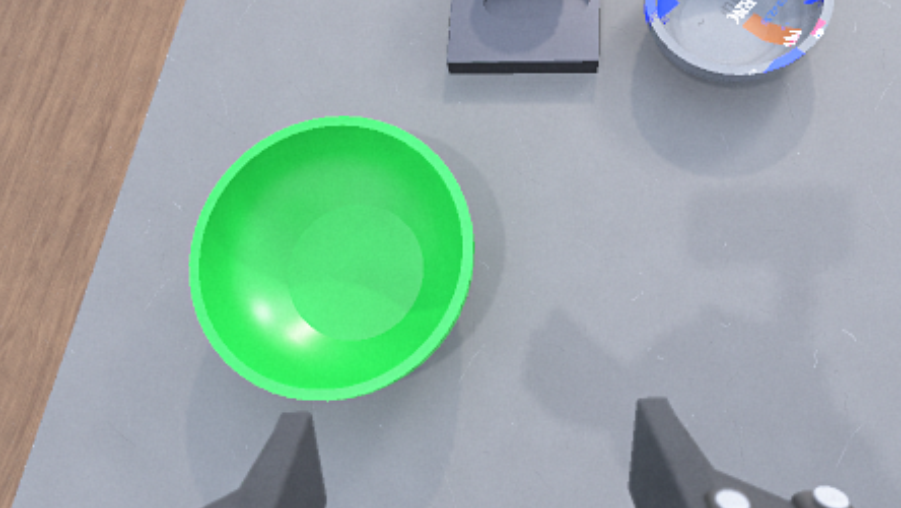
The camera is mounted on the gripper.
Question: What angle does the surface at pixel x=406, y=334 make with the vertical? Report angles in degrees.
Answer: 52

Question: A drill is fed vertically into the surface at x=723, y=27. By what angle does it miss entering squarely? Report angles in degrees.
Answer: 0

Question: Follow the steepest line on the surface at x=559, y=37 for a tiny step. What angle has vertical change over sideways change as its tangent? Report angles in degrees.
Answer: 0

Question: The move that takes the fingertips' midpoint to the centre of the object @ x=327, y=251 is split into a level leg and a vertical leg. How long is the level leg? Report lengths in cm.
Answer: 11.8

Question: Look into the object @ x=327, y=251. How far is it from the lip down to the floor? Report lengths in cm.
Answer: 4.1

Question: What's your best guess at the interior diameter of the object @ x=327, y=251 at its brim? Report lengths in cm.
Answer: 12.9

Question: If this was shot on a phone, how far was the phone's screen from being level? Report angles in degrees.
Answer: 17

